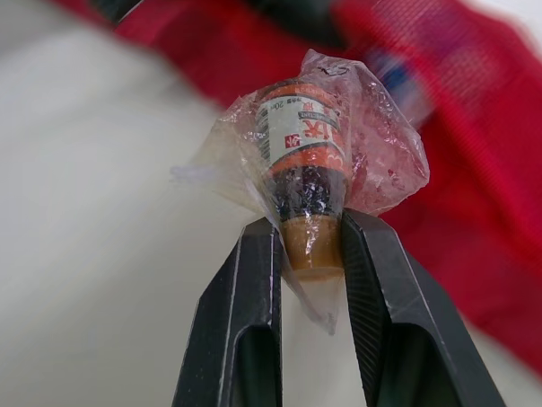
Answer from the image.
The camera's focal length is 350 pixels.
the bottle z-depth = 98 mm
dist the surface at (278, 340) to the surface at (222, 298) = 13 mm
camera depth of the surface at (275, 143) = 101 mm
